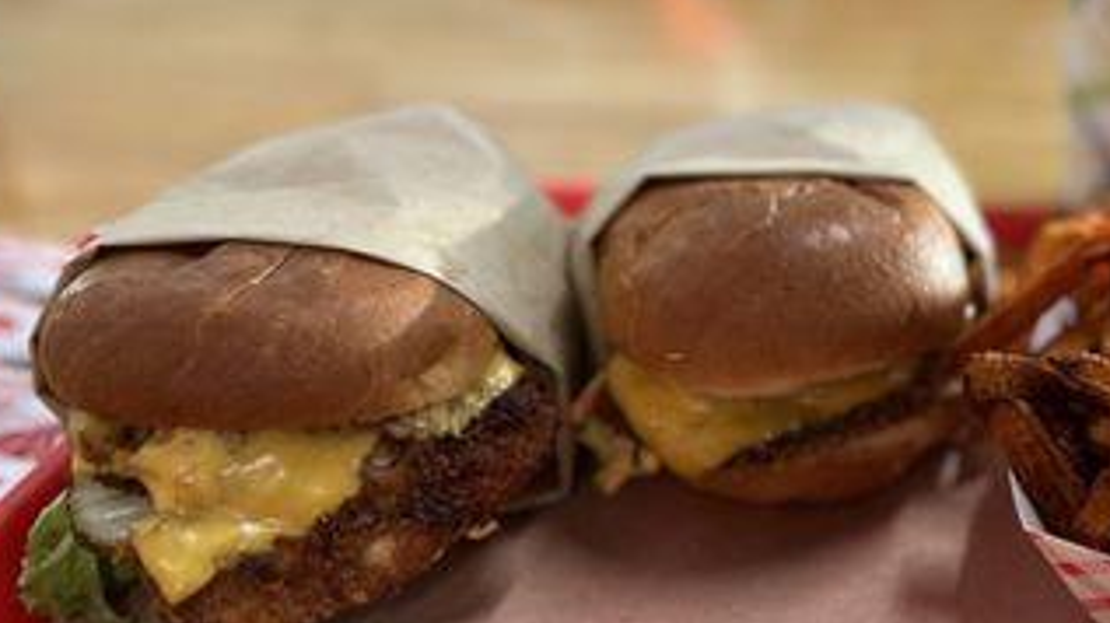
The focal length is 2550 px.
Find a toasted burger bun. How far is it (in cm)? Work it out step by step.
Pixel: (257, 337)
Endpoints: (36, 337), (495, 341)
Apparent span = sqrt((495 - 36)**2 + (341 - 337)**2) = 459 px
Real span ~ 10.4 cm
Distance = focal length * real span / apparent span = 2550 * 10.4 / 459 = 57.8 cm
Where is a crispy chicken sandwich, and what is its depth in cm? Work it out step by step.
Pixel: (274, 439)
Endpoints: (43, 516), (555, 397)
Apparent span = sqrt((555 - 43)**2 + (516 - 397)**2) = 526 px
Real span ~ 12.0 cm
Distance = focal length * real span / apparent span = 2550 * 12.0 / 526 = 58.2 cm
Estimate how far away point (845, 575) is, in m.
0.623
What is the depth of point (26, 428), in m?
0.655
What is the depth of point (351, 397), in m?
0.578
